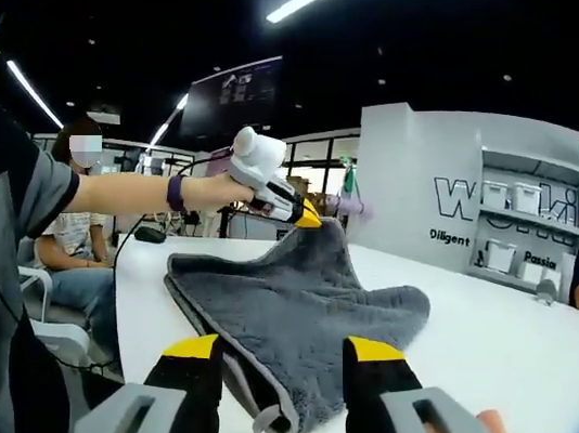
Prompt: Which one is deeper in the image, the spot at column 164, row 189 or the towel seen at column 282, row 310?
Response: spot at column 164, row 189

Prompt: Looking at this photo, what's the depth of the spot at column 465, row 165? Give it in meters. Leave out the unit.
Response: 2.29

Prompt: quick check: the spot at column 413, row 187 or the spot at column 166, row 91 closer to cam?
Response: spot at column 413, row 187

Prompt: Give me the range from the camera to the spot at column 242, row 135. Give it in meters. Leave out the unit.
Response: 0.29

Prompt: Compute the depth of the spot at column 181, row 306 in camera coordinates. Give it in meters. Leave out the unit.
Response: 0.25

